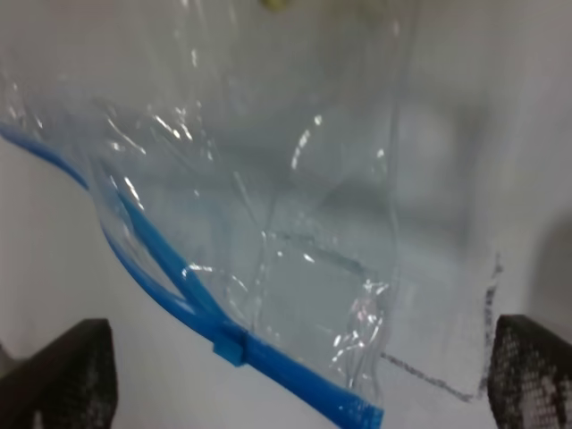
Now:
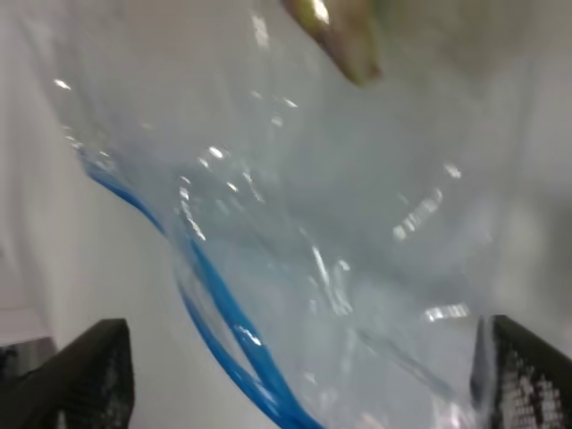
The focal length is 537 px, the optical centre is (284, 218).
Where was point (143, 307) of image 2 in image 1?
[75, 269]
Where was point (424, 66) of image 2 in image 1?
out of view
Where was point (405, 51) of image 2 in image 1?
out of view
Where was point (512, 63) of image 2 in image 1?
out of view
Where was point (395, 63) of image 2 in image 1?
out of view
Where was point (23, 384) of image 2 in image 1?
on the gripper
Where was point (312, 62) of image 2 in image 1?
out of view
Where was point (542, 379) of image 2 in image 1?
on the gripper
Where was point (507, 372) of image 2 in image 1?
on the gripper
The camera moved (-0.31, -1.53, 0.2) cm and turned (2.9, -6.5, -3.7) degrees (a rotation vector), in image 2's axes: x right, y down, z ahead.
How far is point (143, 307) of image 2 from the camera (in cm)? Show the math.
Same point in image 1: (75, 269)
Lens distortion: small
With the camera's turn undone = (75, 269) rotated by (-2.9, 6.5, 3.7) degrees = (138, 283)
Parallax in y = 283 - 307 = -24 px
Pixels from centre = 283 - 218 = 65 px
Depth = (focal length × move down - pixels from centre × move ahead) / parallax = (537 × (-1.53) - 65 × 0.2) / (-24) = (-821.61 - 13) / (-24) = -834.61 / (-24) = 34.8 cm
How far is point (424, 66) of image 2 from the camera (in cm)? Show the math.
Same point in image 1: out of view, so can't triangulate
Depth ≈ 15.5 cm
